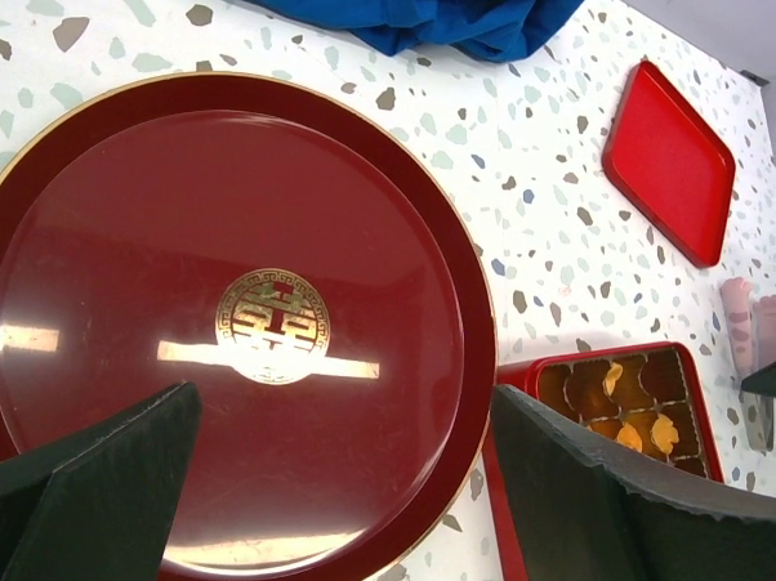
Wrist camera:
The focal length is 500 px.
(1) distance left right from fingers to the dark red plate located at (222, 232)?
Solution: Roughly 8.0 cm to the left.
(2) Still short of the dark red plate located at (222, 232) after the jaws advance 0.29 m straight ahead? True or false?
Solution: False.
